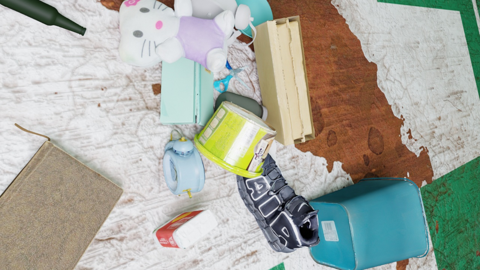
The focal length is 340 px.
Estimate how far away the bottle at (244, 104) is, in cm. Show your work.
Edges: (216, 100), (267, 111)
Actual size parallel to the image plane ≈ 11.3 cm
Size in the image = √((267 − 216)² + (111 − 100)²) = 52 px
Distance = focal length × actual size ÷ size in the image = 340 × 11.3 ÷ 52 = 73.9 cm
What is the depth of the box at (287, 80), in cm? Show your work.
Edges: (274, 19), (291, 144)
Actual size parallel to the image plane ≈ 26.8 cm
Size in the image = √((291 − 274)² + (144 − 19)²) = 126 px
Distance = focal length × actual size ÷ size in the image = 340 × 26.8 ÷ 126 = 72.3 cm
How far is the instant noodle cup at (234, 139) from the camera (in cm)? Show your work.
Edges: (195, 135), (261, 173)
Actual size parallel to the image plane ≈ 14.5 cm
Size in the image = √((261 − 195)² + (173 − 135)²) = 76 px
Distance = focal length × actual size ÷ size in the image = 340 × 14.5 ÷ 76 = 64.9 cm
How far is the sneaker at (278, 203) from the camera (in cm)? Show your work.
Edges: (264, 160), (318, 243)
Actual size parallel to the image plane ≈ 20.3 cm
Size in the image = √((318 − 264)² + (243 − 160)²) = 99 px
Distance = focal length × actual size ÷ size in the image = 340 × 20.3 ÷ 99 = 69.7 cm
